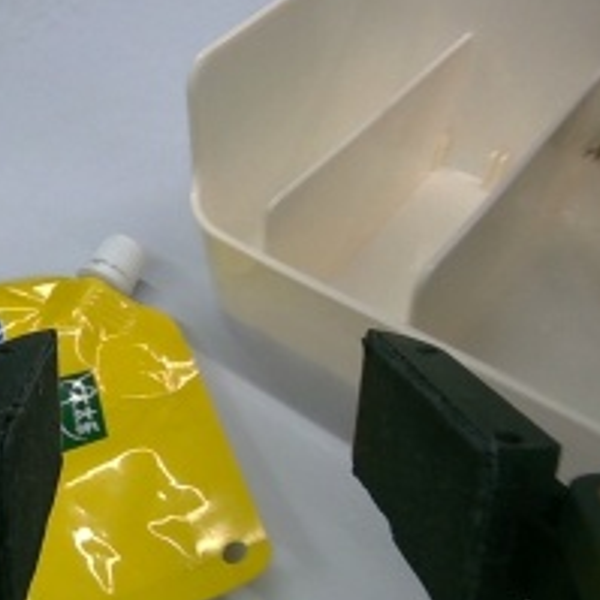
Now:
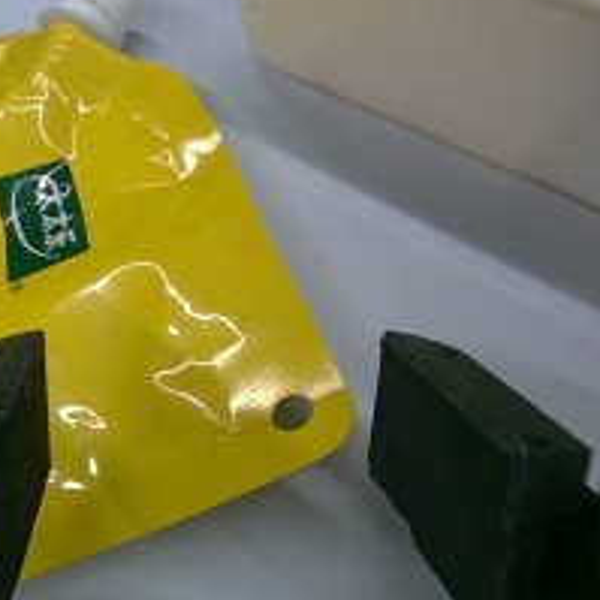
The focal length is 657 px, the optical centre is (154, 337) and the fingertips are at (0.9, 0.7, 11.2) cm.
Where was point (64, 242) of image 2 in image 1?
[90, 430]
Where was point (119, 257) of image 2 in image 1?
[127, 444]
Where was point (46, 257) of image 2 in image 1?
[78, 439]
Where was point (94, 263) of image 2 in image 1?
[111, 447]
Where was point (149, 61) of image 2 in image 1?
[149, 307]
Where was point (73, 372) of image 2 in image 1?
[96, 519]
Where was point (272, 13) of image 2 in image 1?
[232, 283]
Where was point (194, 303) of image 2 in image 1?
[177, 477]
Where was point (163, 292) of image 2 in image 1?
[157, 470]
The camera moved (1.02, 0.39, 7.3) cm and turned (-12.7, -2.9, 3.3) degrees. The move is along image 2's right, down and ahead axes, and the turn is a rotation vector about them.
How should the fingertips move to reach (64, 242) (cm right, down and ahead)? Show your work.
Same point in image 1: (90, 430)
Lens distortion: small
Corrected for the turn = (90, 430) rotated by (12.7, 2.9, -3.3) degrees = (125, 286)
Disparity in x = 125 - 64 = 61 px
Pixels from centre = 125 - 154 = -29 px
Depth = (focal length × move right - pixels from centre × move ahead) / disparity = (657 × 1.02 - (-29) × 7.3) / 61 = (670.14 - (-211.7)) / 61 = 881.84 / 61 = 14.5 cm
Right of the camera = (x - centre x) × depth / focal length = (64 - 154) × 14.5 / 657 = -2.0 cm
Down from the camera = (y - centre y) × depth / focal length = (242 - 337) × 14.5 / 657 = -2.1 cm
Offset = (right, down, depth) - fingertips = (-2.0, -2.1, 14.5) - (0.9, 0.7, 11.2) = (-2.9, -2.8, 3.3) cm
Between the fingers? no
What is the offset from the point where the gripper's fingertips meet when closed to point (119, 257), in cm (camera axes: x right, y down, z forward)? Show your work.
Same point in image 1: (127, 444)
Lens distortion: small
Corrected for the turn = (127, 444) rotated by (12.7, 2.9, -3.3) degrees = (162, 298)
Disparity in x = 162 - 119 = 43 px
Pixels from centre = 162 - 154 = 8 px
Depth = (focal length × move right - pixels from centre × move ahead) / disparity = (657 × 1.02 - 8 × 7.3) / 43 = (670.14 - 58.4) / 43 = 611.74 / 43 = 14.2 cm
Right of the camera = (x - centre x) × depth / focal length = (119 - 154) × 14.2 / 657 = -0.8 cm
Down from the camera = (y - centre y) × depth / focal length = (257 - 337) × 14.2 / 657 = -1.7 cm
Offset = (right, down, depth) - fingertips = (-0.8, -1.7, 14.2) - (0.9, 0.7, 11.2) = (-1.7, -2.4, 3.0) cm
Between the fingers? no
